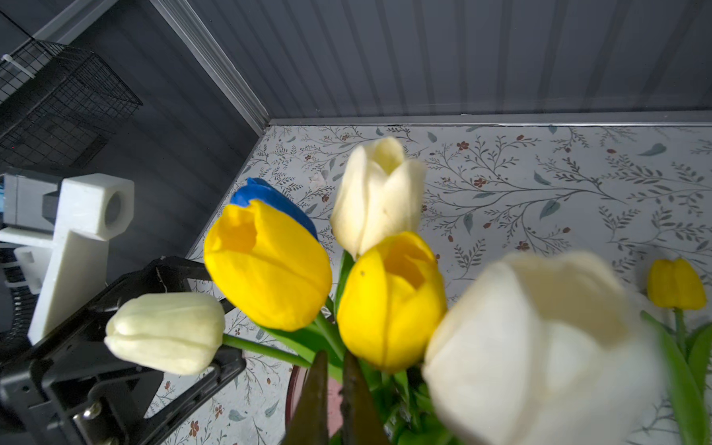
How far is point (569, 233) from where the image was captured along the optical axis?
33.7 cm

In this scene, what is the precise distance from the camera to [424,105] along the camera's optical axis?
0.504 metres

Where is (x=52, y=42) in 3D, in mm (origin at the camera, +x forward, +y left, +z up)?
(387, 490, 271)

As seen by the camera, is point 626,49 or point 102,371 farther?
point 626,49

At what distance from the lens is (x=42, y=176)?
12.3 centimetres

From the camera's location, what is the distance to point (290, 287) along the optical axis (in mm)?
83

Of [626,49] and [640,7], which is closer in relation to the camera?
[640,7]

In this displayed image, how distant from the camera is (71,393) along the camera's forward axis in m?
0.111

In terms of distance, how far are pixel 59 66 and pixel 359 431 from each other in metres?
0.664

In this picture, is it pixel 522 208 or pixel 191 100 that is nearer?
pixel 522 208

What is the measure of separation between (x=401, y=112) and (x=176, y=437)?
64.1cm

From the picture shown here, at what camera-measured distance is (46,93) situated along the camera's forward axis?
0.396 meters

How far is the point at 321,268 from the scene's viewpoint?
9.1 cm

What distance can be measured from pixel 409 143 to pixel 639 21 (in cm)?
29.3

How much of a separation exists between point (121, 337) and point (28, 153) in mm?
509

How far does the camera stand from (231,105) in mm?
677

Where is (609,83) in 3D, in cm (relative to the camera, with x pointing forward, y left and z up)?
(36.7, -32.8, 17.0)

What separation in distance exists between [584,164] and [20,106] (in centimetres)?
82.8

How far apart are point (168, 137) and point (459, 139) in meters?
0.603

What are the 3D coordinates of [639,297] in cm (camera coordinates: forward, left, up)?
(28.9, -27.9, -6.8)

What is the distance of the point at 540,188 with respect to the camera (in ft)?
1.225

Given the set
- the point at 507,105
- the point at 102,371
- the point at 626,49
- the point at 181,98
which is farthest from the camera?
the point at 181,98

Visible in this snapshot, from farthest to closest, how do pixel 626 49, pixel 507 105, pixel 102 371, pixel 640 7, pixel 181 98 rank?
pixel 181 98
pixel 507 105
pixel 626 49
pixel 640 7
pixel 102 371
